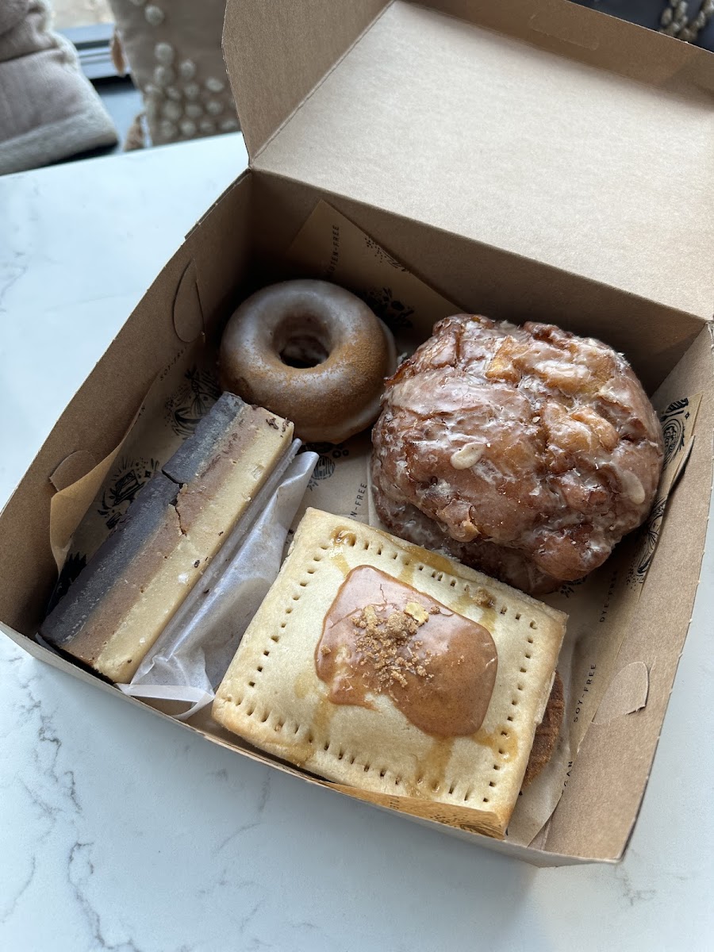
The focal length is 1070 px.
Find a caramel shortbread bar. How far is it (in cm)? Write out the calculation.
Position in the image: (168, 539)
Opposite edges: (80, 658), (266, 410)
Apparent span = sqrt((266 - 80)^2 + (658 - 410)^2) = 310 px
Actual span: about 12.4 cm
Distance from the camera = focal length * actual span / apparent span = 1070 * 12.4 / 310 = 42.8 cm
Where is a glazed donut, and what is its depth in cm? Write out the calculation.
Position in the image: (517, 451)
Opposite edges: (380, 417), (657, 482)
Apparent span = sqrt((657 - 380)^2 + (482 - 417)^2) = 285 px
Actual span: about 11.1 cm
Distance from the camera = focal length * actual span / apparent span = 1070 * 11.1 / 285 = 41.7 cm
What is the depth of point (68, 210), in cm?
53.1
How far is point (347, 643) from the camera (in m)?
0.394
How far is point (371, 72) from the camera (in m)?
0.470
